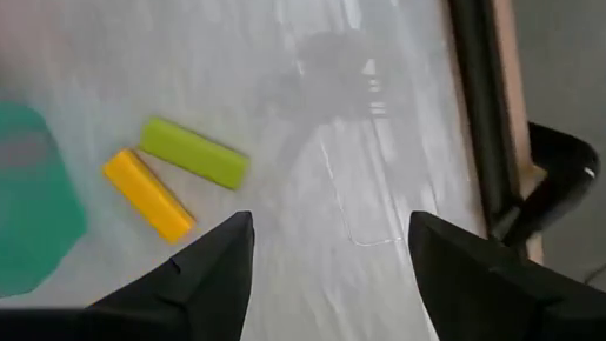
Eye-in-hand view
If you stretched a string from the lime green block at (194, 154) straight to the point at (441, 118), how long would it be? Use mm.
178 mm.
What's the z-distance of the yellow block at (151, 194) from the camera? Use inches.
10.9 in.
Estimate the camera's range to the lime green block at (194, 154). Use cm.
27.0 cm.
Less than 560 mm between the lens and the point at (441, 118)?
Yes.
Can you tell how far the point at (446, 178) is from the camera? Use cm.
28.5 cm.
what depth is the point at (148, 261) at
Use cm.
31.0 cm.
